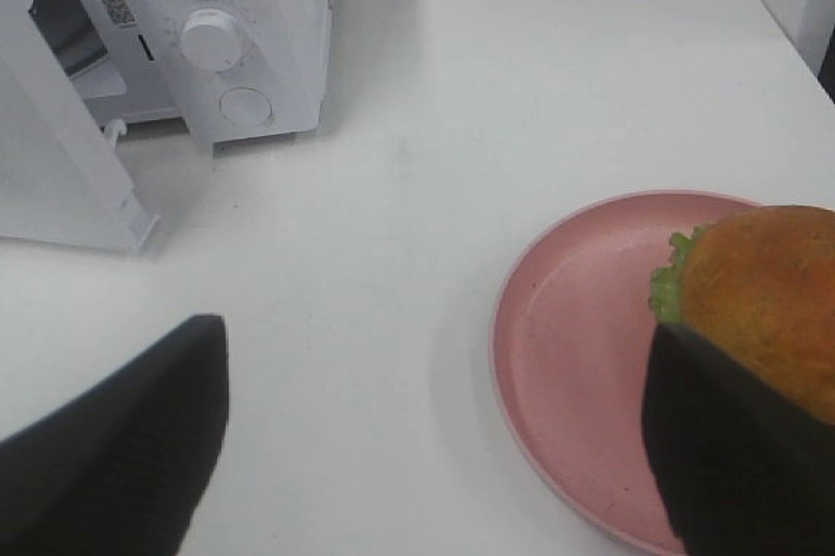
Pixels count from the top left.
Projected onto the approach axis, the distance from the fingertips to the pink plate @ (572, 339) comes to 23.0cm.
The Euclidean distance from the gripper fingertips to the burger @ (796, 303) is 20.2cm.
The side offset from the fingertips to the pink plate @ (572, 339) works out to 7.4cm right.
